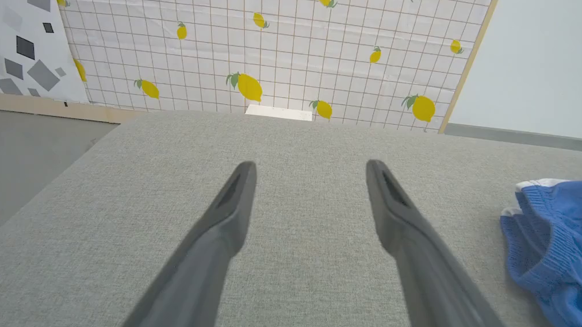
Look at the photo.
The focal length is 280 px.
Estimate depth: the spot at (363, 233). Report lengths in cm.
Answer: 25.7 centimetres
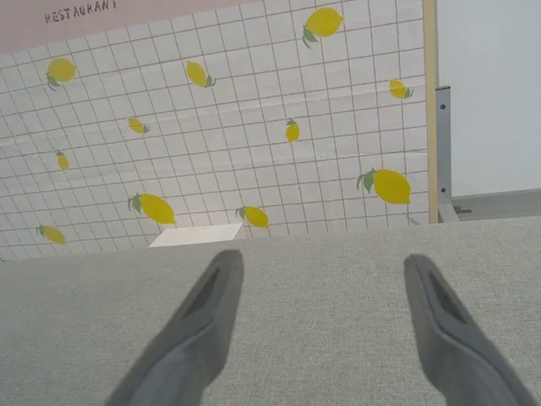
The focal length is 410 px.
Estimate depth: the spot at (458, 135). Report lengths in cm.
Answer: 99.0 centimetres
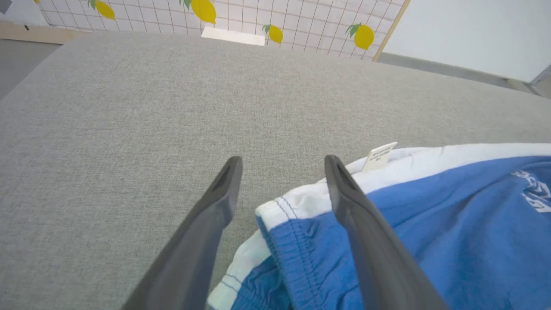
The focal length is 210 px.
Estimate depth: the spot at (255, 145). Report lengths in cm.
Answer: 19.6 centimetres
